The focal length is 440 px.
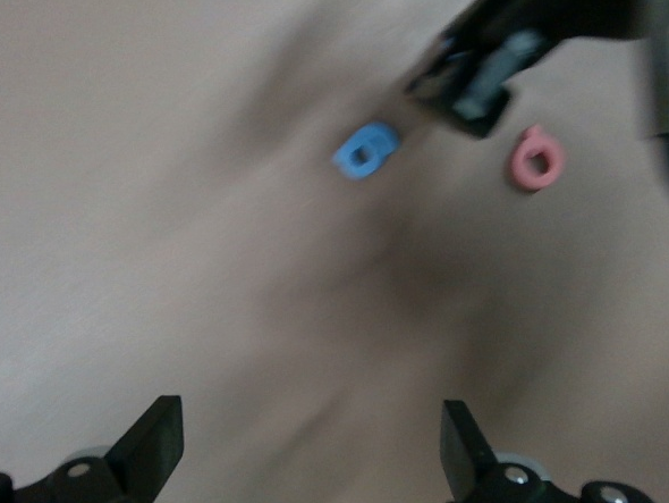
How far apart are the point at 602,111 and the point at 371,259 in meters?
0.189

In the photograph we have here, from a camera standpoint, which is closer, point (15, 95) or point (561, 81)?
point (15, 95)

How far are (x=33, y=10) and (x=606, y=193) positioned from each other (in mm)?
359

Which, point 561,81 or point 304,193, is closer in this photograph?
point 304,193

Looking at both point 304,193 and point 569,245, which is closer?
point 304,193

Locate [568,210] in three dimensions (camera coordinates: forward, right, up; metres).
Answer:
(0.290, 0.156, 0.027)

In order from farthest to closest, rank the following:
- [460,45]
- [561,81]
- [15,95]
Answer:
[561,81] > [15,95] > [460,45]

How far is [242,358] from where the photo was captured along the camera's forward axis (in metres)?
0.256

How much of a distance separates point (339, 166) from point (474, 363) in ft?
0.499

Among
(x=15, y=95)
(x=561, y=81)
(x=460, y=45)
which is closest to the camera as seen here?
(x=460, y=45)

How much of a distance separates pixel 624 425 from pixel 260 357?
257 millimetres

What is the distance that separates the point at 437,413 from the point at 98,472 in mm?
218

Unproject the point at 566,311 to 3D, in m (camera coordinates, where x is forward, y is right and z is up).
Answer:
(0.291, 0.156, -0.040)

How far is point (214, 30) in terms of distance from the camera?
0.249 metres

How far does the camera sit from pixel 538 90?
0.932 feet

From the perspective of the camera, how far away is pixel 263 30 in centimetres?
25.3

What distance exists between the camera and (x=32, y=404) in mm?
238

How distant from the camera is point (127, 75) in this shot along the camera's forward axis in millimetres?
241

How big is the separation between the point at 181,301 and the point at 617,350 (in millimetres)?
290

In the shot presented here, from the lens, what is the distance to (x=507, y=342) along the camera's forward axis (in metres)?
0.285

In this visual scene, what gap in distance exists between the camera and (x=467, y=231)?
27.8 centimetres

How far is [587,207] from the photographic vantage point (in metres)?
0.292

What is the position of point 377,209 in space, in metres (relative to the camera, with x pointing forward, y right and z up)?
(0.267, 0.026, 0.025)
